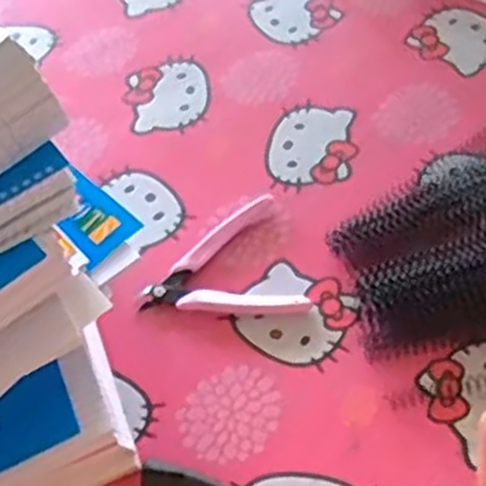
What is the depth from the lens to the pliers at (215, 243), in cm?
57.9
